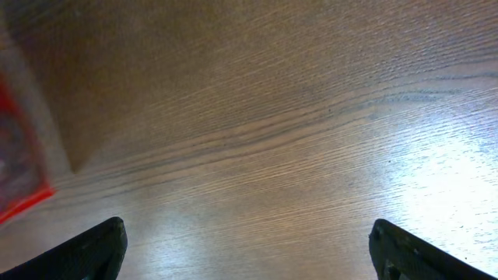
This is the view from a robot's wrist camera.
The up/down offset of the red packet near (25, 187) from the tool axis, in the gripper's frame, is 10 cm down.
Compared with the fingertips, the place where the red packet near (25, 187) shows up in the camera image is higher.
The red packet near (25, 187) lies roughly 33 cm from the fingertips.
